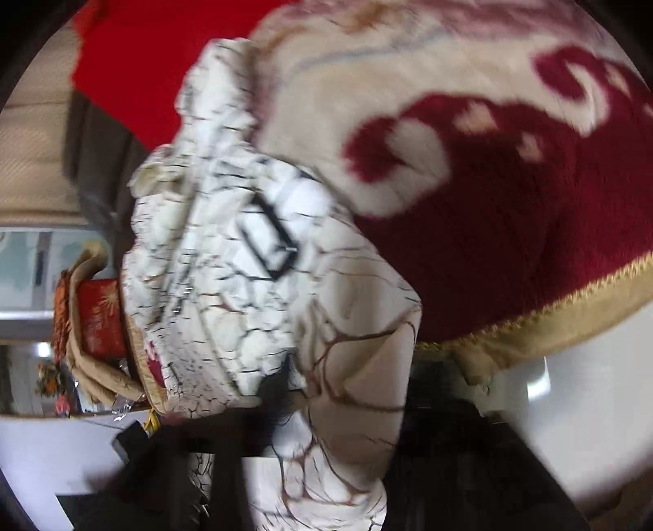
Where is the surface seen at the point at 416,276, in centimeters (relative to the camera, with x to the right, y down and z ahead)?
(3.5, -0.5, 9.8)

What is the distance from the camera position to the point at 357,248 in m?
0.092

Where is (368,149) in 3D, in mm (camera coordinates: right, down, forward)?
(17, -61, 98)

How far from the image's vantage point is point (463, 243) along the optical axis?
0.282ft

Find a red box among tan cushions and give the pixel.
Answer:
(98,323)

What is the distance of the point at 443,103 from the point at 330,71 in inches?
2.61

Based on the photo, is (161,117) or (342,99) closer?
(342,99)

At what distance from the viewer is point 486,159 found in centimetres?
7.4

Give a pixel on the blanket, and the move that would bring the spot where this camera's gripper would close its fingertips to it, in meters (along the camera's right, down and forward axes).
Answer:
(510, 245), offset (0.069, -0.053, -0.052)

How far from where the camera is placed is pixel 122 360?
2.056ft

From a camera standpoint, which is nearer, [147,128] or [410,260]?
[410,260]

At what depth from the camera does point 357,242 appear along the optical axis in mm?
93

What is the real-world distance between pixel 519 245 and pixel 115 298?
3.375 ft

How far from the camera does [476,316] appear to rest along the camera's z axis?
3.60 inches

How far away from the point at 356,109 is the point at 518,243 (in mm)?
93

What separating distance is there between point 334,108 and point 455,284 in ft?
0.331

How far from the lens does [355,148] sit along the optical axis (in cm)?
10.1

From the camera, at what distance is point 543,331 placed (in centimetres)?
8.1
